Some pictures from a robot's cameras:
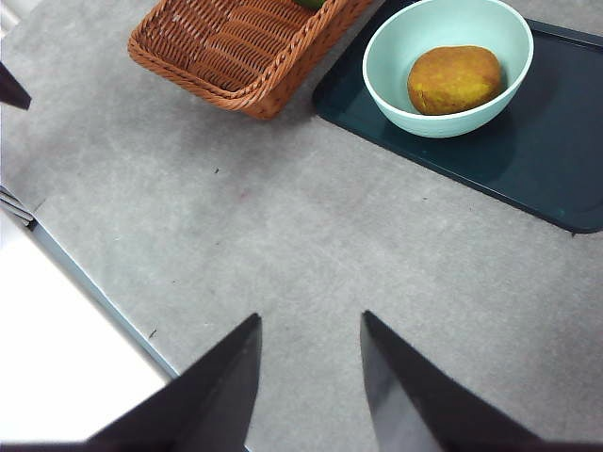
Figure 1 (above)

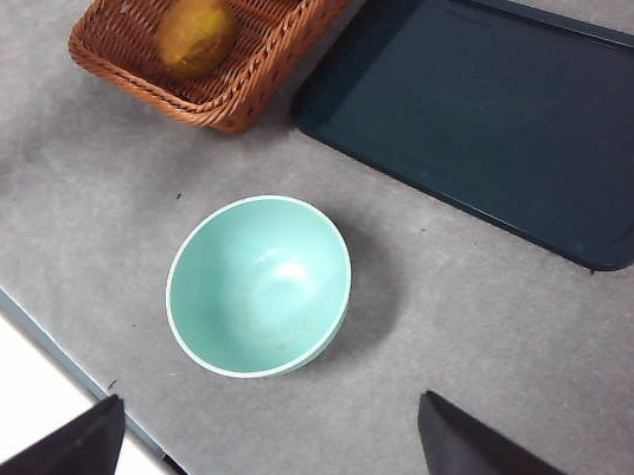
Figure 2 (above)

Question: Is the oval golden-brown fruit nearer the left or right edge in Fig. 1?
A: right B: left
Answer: A: right

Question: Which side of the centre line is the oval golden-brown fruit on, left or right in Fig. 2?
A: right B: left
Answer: B: left

